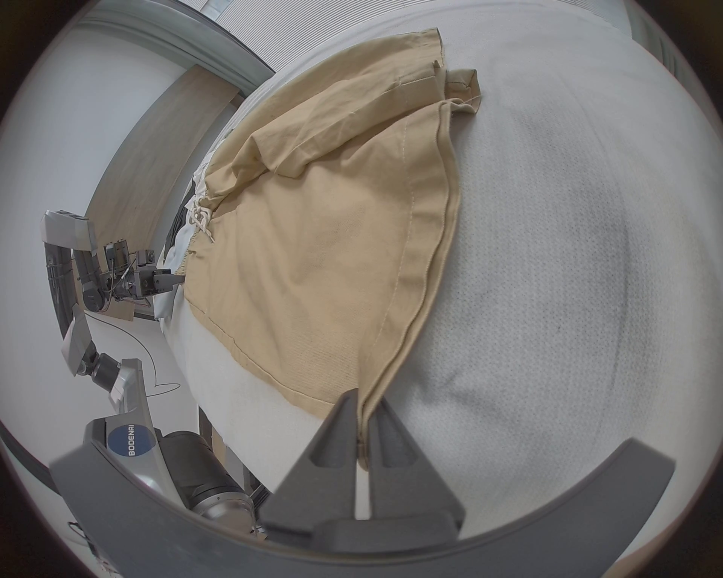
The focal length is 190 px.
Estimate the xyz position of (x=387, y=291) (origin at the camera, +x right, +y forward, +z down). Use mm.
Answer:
(13, 93, 0)

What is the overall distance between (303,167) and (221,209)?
0.766 ft

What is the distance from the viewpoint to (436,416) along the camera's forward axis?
7.0 cm

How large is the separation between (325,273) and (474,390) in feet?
0.321

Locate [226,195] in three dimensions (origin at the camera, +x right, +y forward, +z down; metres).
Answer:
(-0.215, 0.255, -0.151)

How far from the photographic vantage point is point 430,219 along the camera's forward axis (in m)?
0.075

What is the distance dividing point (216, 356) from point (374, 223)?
0.723ft

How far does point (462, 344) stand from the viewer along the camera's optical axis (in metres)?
0.071

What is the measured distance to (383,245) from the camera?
0.099 metres

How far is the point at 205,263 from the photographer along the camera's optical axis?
0.842ft

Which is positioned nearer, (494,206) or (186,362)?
(494,206)

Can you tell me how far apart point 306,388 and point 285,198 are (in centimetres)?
15.2

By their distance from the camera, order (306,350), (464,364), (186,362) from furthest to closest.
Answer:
1. (186,362)
2. (306,350)
3. (464,364)

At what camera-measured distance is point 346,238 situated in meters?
0.112

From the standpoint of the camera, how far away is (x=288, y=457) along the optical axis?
0.349ft

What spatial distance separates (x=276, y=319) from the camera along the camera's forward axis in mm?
129

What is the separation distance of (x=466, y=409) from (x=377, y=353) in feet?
0.143

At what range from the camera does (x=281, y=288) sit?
0.441 ft

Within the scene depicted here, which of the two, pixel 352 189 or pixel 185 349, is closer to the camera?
pixel 352 189

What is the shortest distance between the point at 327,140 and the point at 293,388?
0.167 m

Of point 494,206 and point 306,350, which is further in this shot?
point 306,350

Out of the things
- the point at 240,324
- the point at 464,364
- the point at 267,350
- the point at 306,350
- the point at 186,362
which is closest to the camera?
the point at 464,364

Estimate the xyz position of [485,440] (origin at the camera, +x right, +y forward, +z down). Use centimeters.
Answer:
(5.0, 5.7, 6.0)
